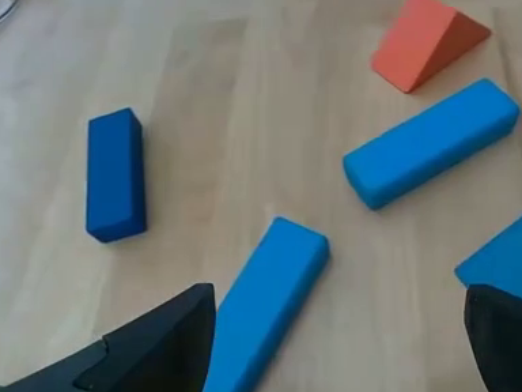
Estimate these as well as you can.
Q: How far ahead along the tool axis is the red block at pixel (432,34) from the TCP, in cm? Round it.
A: 13 centimeters.
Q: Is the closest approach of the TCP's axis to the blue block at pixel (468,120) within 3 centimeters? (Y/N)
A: N.
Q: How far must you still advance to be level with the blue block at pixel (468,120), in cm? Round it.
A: 10 centimeters.
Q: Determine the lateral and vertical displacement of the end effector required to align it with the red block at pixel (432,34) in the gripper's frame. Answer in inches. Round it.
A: Right: 2 inches and up: 3 inches.
